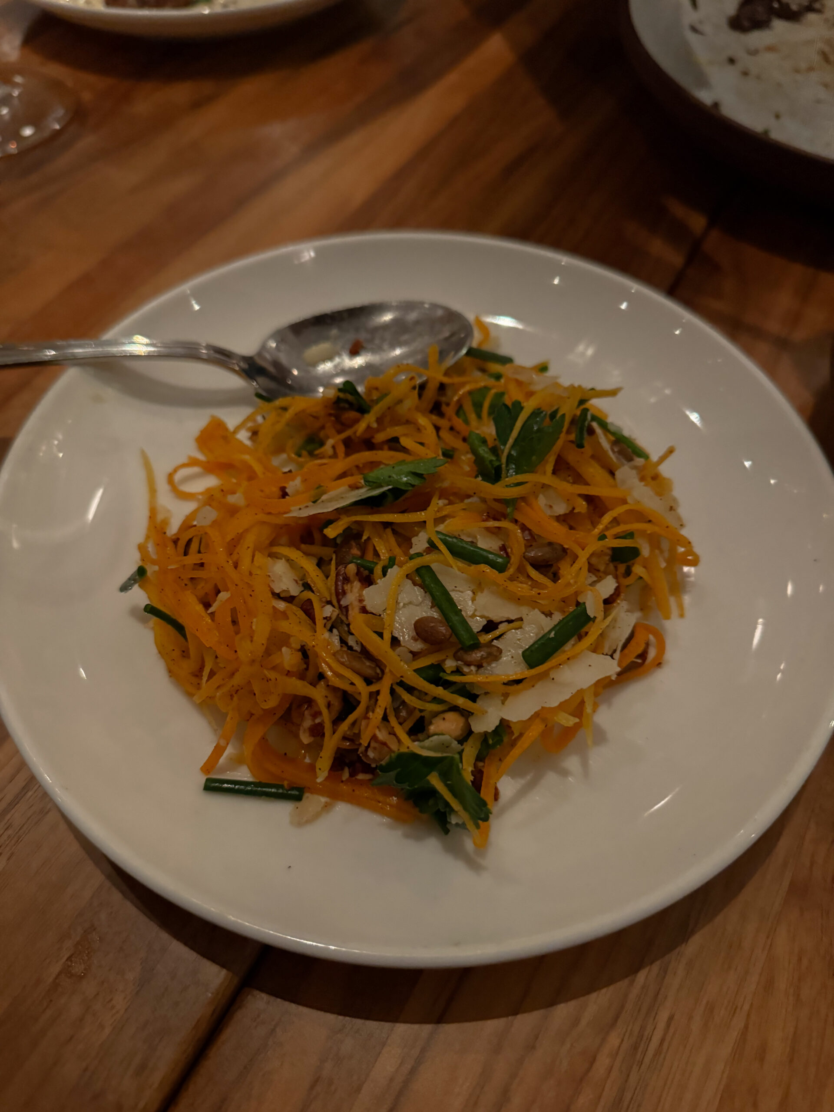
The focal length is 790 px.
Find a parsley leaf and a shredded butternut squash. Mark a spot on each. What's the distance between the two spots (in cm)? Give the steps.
Parsley leaf: pixel (426, 793), depth ≈ 21.4 cm
Shredded butternut squash: pixel (414, 583), depth ≈ 23.4 cm
Difference across the image ≈ 5.7 cm
Depth difference = 23.4 − 21.4 = 2.0 cm
Distance = √(difference across the image² + depth difference²) = √(5.7² + 2.0²) = 6.0 cm
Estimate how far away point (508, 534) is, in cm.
24.5
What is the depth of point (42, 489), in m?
0.251
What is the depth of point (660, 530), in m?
0.245
